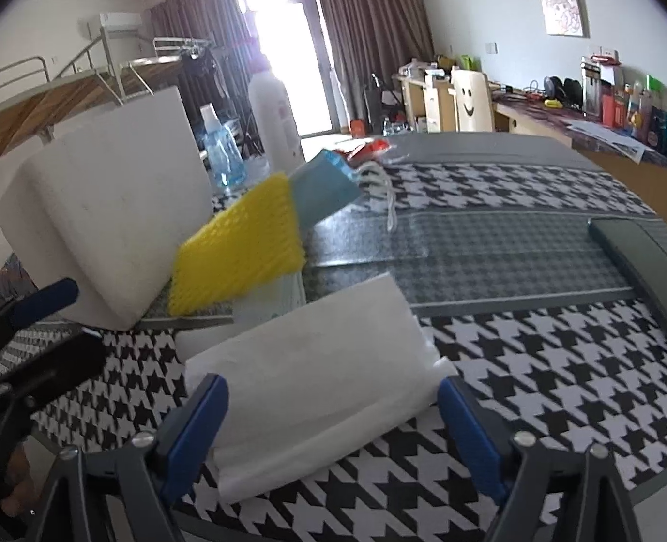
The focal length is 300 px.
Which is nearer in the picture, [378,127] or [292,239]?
[292,239]

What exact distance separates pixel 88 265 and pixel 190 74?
3.042m

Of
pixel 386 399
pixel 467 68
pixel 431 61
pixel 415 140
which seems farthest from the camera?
pixel 431 61

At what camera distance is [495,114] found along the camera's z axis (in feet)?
2.542

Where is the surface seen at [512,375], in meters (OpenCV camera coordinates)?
(0.085, 0.048, 0.116)

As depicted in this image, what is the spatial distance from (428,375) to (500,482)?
0.199 ft

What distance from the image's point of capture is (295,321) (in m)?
0.135

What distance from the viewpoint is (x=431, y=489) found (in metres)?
0.086

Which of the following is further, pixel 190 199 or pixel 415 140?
pixel 415 140

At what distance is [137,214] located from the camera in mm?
198

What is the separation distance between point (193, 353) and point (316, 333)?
0.074 metres

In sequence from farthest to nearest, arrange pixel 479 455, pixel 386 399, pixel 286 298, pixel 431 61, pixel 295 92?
pixel 295 92 > pixel 431 61 > pixel 286 298 > pixel 386 399 > pixel 479 455

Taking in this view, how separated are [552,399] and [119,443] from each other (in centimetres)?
23.4

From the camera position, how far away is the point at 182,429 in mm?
72

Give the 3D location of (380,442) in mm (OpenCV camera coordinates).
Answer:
(20, 71, 107)

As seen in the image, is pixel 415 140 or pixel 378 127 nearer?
pixel 415 140

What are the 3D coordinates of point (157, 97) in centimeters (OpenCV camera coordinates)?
(-15.7, -16.1, 20.0)

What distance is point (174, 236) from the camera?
0.244 m

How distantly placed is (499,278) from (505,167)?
216 millimetres

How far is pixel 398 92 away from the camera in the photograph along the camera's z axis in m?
2.590

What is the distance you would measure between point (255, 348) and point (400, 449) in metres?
0.078

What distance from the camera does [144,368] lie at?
0.532ft

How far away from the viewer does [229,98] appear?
297.5 centimetres
